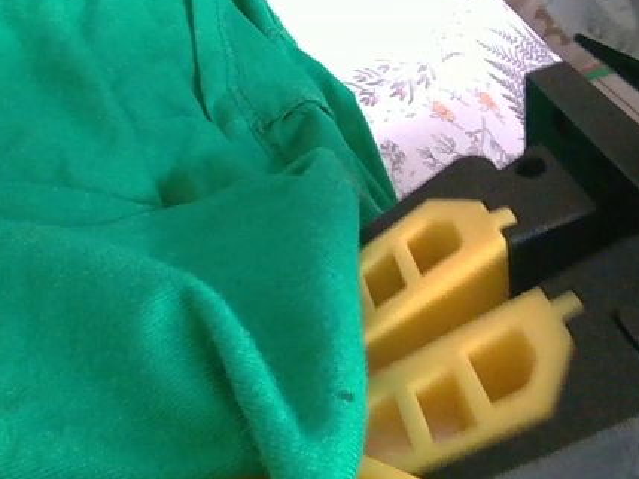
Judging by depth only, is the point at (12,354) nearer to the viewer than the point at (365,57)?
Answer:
yes
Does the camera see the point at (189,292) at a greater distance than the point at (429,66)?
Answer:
no
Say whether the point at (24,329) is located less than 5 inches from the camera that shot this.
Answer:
yes
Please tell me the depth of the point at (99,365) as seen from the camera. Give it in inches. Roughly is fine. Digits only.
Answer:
3
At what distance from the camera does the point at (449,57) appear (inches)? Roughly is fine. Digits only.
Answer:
17
